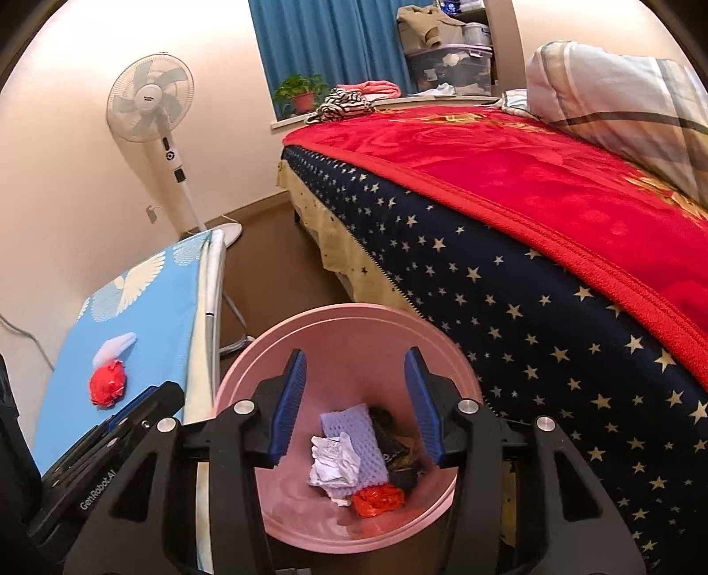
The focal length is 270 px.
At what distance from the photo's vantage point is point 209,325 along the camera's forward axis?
1.024 feet

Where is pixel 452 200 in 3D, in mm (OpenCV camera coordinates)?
(76, -69, 189)

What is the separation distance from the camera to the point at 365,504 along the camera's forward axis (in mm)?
259

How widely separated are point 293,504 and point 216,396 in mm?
176

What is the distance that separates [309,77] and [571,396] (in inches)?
80.41

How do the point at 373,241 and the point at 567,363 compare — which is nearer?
the point at 567,363

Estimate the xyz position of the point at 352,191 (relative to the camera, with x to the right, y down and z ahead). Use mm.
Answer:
(-1, -128, 335)

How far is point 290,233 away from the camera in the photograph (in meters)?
1.274

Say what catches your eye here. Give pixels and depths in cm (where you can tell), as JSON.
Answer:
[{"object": "crumpled white paper", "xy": [332, 460], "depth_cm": 32.4}, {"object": "red crumpled wrapper", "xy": [107, 387]}, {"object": "standing fan", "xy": [153, 100]}, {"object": "purple foam net", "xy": [354, 438]}, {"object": "pink bin", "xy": [336, 319], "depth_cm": 30.9}]

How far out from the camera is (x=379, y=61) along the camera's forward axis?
168.7 cm

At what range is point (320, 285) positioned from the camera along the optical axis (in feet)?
3.069

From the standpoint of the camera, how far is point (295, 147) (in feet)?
2.267

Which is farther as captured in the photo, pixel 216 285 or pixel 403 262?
pixel 216 285

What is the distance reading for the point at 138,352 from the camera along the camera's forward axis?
0.980ft

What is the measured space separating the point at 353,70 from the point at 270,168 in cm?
120.7

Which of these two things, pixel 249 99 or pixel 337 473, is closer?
pixel 337 473

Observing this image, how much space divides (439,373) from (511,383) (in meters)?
0.097

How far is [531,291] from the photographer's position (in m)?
0.131
